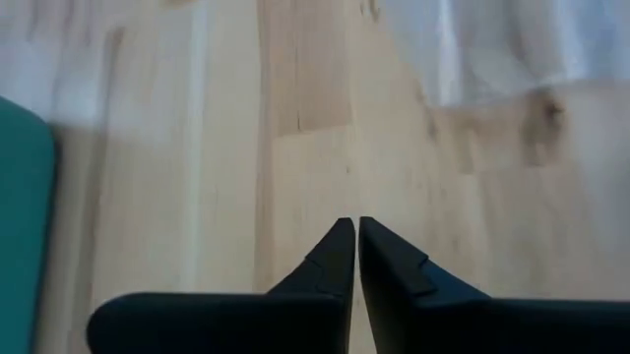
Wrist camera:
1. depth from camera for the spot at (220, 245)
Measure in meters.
Roughly 0.162 m.
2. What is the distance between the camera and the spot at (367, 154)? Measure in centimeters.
Roughly 15.0 cm.
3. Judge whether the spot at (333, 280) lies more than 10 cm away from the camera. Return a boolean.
False
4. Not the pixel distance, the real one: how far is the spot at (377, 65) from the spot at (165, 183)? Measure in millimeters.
Roughly 133 mm.
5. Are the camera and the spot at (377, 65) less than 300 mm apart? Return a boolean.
True
